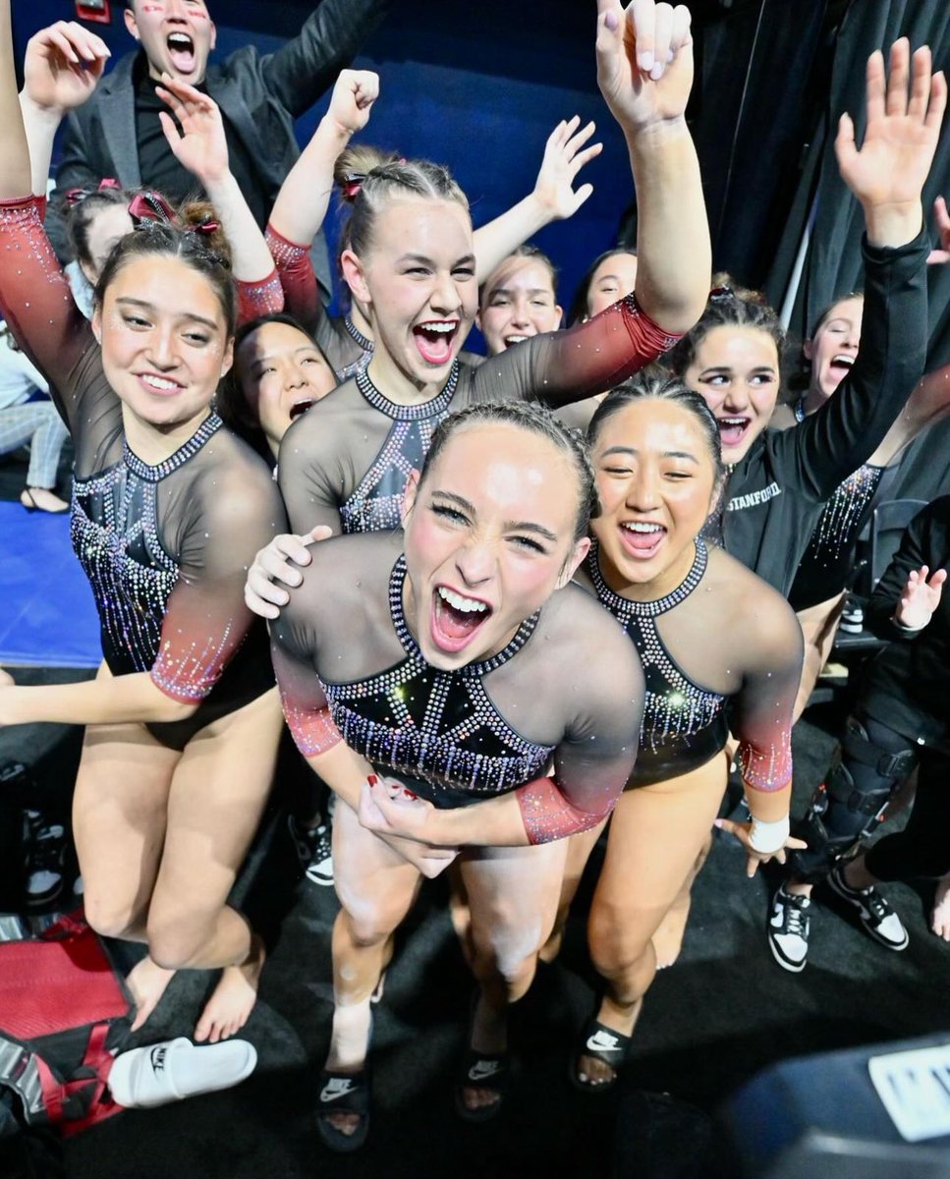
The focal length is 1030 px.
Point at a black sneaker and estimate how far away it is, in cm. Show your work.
Pixel: (42, 860)
Endpoints: (41, 812), (42, 906)
Apparent span = sqrt((42 - 41)^2 + (906 - 812)^2) = 94 px
Physical span ≈ 19.0 cm
Depth = focal length * physical span / apparent span = 1030 * 19.0 / 94 = 208.2 cm
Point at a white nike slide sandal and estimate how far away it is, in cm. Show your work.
Pixel: (178, 1071)
Endpoints: (108, 1084), (255, 1056)
Apparent span = sqrt((255 - 108)^2 + (1084 - 1056)^2) = 150 px
Physical span ≈ 26.2 cm
Depth = focal length * physical span / apparent span = 1030 * 26.2 / 150 = 179.9 cm
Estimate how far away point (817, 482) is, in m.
1.78
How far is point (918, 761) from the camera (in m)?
2.08
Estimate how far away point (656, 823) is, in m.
1.66
